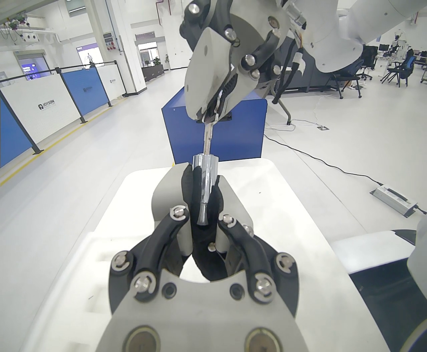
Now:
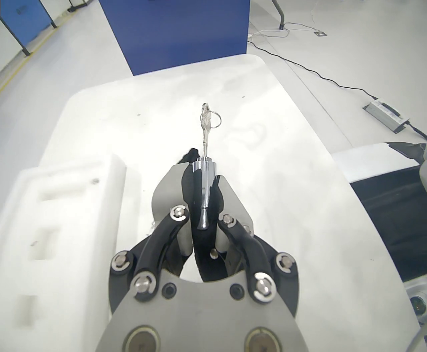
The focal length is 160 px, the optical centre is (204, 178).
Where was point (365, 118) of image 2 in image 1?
[374, 202]
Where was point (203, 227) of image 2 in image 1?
moved
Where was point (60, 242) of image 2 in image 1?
hidden
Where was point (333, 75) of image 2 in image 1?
[338, 163]
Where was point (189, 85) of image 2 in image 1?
hidden
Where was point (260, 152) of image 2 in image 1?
[274, 240]
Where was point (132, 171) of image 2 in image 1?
hidden
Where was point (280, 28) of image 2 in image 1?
[287, 123]
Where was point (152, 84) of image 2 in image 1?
hidden
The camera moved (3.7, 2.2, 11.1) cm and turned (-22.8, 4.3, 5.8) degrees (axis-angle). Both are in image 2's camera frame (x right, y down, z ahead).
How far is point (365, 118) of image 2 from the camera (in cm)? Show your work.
Same point in image 1: (374, 202)
Lens distortion: too large to triangulate
Depth ≈ 105.4 cm
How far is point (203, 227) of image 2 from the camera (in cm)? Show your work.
Same point in image 1: it moved, so can't triangulate
Depth ≈ 10.6 cm
